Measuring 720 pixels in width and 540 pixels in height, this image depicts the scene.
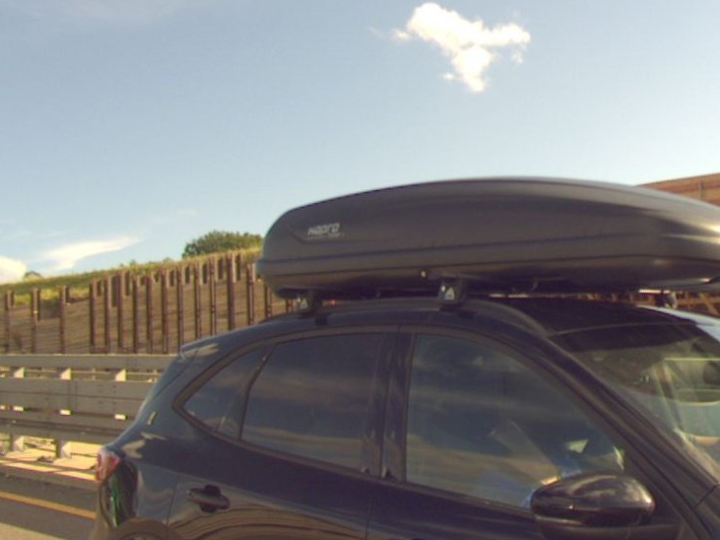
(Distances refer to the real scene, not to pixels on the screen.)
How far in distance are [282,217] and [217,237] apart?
0.41 m

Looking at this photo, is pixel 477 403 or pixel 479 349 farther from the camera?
pixel 477 403

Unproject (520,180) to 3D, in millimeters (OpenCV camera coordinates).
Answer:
(534, -285, 3205)

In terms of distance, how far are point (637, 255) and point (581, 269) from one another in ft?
0.56

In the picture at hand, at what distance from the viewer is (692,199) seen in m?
23.7

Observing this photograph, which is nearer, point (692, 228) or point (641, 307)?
point (641, 307)

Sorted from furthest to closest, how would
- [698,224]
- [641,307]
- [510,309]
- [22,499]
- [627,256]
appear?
[698,224] > [22,499] > [641,307] > [510,309] > [627,256]

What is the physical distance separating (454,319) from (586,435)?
1.15 metres

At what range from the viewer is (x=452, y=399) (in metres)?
3.09

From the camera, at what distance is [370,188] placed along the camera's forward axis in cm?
359

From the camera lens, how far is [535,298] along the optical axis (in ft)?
11.0

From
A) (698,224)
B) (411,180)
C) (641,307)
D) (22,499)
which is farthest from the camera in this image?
(698,224)

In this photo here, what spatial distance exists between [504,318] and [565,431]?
0.86 meters

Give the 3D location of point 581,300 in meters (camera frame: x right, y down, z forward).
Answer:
(0.90, 0.12, 3.88)

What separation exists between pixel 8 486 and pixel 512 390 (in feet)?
32.0

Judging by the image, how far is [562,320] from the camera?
3.06 metres

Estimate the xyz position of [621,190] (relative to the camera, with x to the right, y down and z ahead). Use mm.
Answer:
(6935, -2049, 25385)

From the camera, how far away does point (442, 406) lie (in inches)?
124

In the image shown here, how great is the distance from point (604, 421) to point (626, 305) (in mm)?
458

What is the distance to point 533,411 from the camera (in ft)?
11.6

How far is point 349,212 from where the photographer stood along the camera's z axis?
359 centimetres

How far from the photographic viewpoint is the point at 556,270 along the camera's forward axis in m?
2.86

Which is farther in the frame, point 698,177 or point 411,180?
point 698,177
